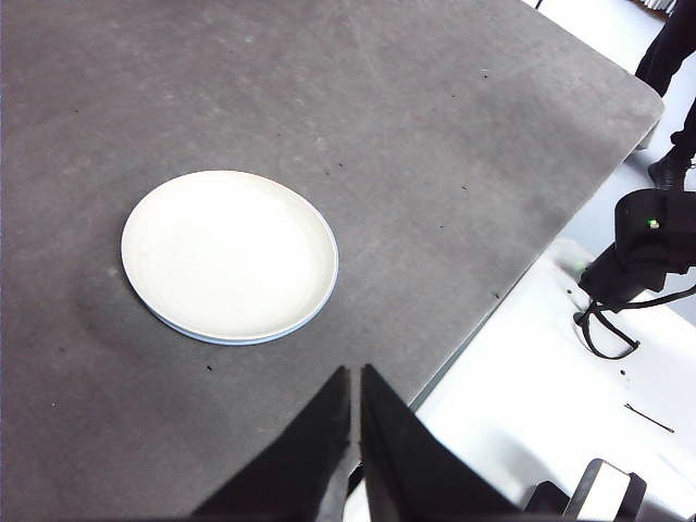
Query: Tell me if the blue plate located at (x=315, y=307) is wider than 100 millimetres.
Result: Yes.
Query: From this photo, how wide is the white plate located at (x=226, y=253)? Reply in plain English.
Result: Something like 209 millimetres.
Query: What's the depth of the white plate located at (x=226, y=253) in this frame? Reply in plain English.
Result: Around 514 millimetres.
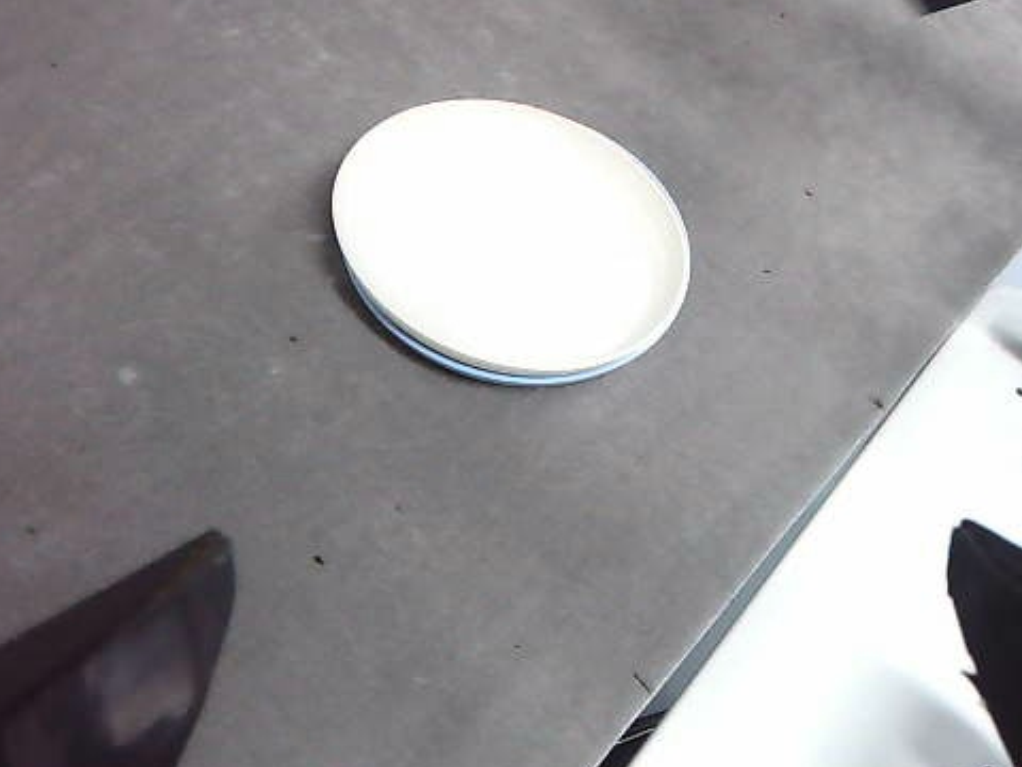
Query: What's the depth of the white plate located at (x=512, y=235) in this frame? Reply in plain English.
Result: Around 566 millimetres.
